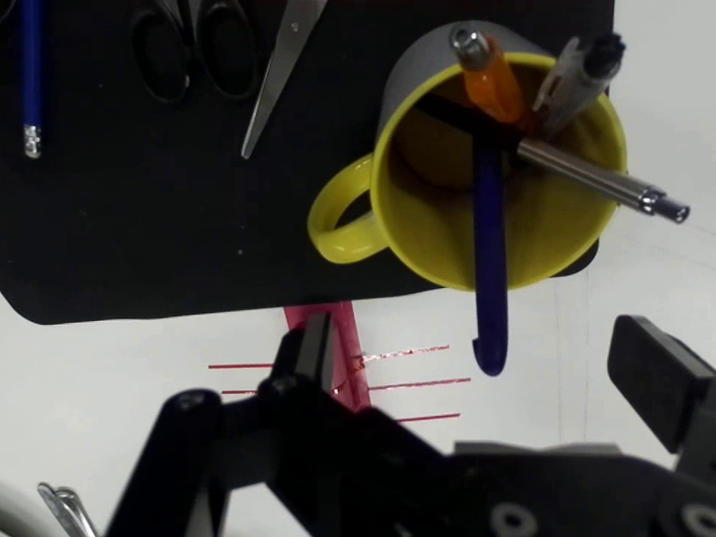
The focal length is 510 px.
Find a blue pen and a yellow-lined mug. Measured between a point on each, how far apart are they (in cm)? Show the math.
Blue pen: pixel (488, 162), depth ≈ 19.1 cm
Yellow-lined mug: pixel (415, 170), depth ≈ 25.6 cm
Gap across the image ≈ 2.3 cm
Depth gap = 25.6 − 19.1 = 6.5 cm
Total distance = √(gap across the image² + depth gap²) = √(2.3² + 6.5²) = 6.9 cm
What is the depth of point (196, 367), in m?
0.357
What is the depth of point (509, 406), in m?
0.351
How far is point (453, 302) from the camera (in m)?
0.310
